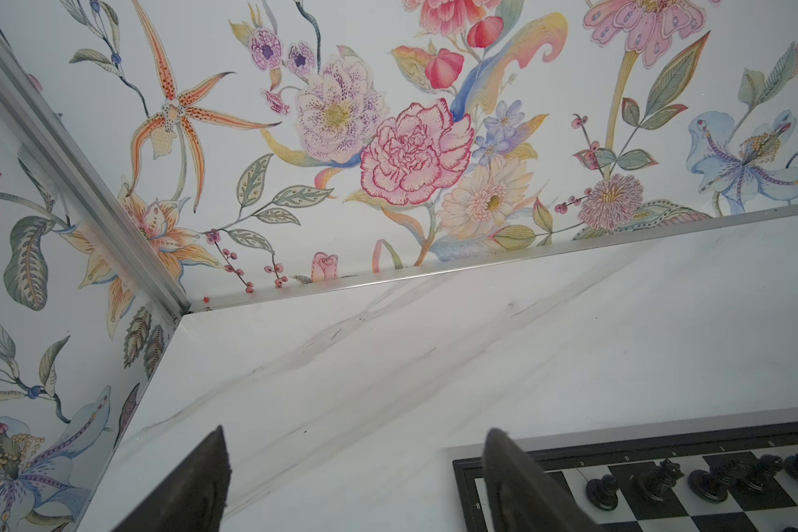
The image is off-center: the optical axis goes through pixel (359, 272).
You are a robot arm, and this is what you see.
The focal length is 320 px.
What translation, in centimetres, carries the fingertip point onto the black pawn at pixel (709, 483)? Express it along the camera axes: x right, y down, z forward. Answer: (25.7, 9.6, 13.8)
